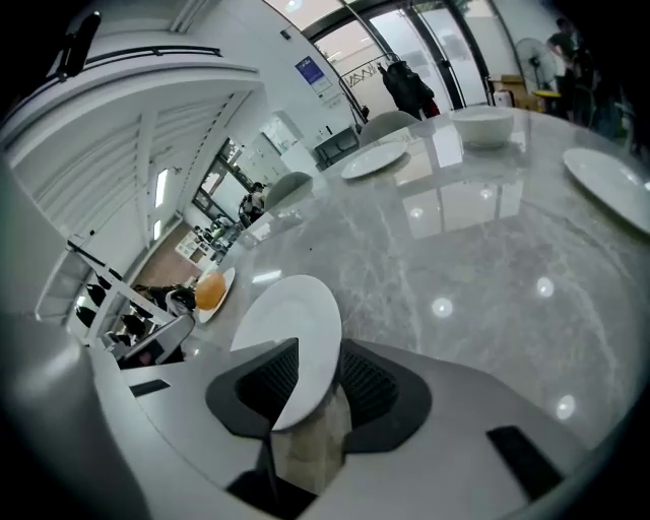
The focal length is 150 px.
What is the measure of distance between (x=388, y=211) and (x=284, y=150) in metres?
2.95

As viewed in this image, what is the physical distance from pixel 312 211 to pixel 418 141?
0.912 ft

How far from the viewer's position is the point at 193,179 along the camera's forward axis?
3.26 metres

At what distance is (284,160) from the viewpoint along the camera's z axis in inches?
91.50

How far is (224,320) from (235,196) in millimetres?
4692

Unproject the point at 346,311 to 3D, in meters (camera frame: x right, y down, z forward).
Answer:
(0.021, 0.039, 0.119)

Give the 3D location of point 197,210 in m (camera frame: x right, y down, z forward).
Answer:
(-4.245, -1.833, 4.311)

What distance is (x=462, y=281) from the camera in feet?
0.26

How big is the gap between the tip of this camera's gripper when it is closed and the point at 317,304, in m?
0.03

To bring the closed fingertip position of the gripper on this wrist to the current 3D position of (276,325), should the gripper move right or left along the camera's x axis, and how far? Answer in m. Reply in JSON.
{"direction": "left", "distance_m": 0.038}

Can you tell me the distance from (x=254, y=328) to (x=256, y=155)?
10.464 ft

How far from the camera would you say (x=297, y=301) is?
0.478 feet

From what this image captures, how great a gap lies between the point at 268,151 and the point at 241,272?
2872 mm

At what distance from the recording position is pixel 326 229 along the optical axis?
22.2cm

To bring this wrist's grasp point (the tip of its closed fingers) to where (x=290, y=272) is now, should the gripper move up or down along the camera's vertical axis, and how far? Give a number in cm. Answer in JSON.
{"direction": "up", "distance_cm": 4.1}

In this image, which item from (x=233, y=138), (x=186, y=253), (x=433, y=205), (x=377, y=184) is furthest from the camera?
(x=186, y=253)

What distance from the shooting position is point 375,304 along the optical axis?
4.36 inches

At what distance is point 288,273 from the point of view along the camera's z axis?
0.21 metres

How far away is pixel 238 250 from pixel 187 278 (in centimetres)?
504.5

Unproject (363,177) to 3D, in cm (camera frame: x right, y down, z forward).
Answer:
(8.2, -16.6, 26.5)

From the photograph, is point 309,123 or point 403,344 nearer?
point 403,344

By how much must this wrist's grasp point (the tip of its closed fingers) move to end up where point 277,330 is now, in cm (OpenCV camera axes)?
(-3.6, 1.5, 3.8)

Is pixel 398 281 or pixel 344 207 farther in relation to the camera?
pixel 344 207

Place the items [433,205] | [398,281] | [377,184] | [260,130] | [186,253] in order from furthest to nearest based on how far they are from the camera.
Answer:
[186,253] → [260,130] → [377,184] → [433,205] → [398,281]

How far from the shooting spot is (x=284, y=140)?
2155mm

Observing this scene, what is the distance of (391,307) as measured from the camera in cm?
10.2

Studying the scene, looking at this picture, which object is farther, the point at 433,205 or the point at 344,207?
the point at 344,207
